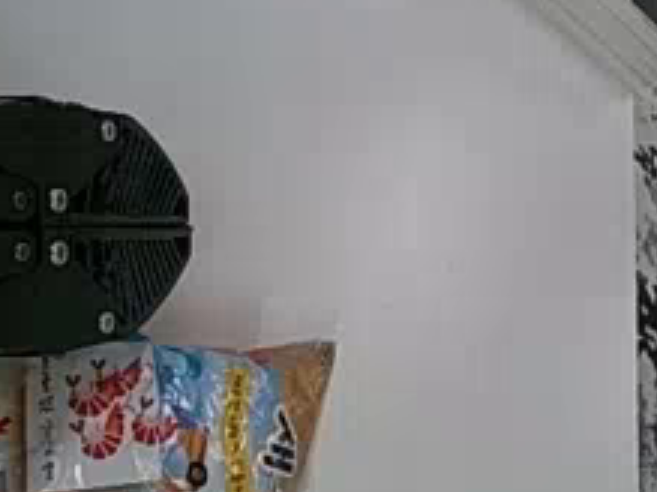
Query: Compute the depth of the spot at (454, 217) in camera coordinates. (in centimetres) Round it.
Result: 33
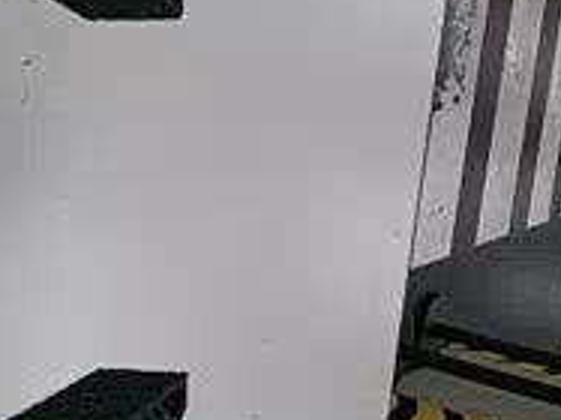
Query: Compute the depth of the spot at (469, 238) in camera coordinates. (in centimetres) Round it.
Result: 300
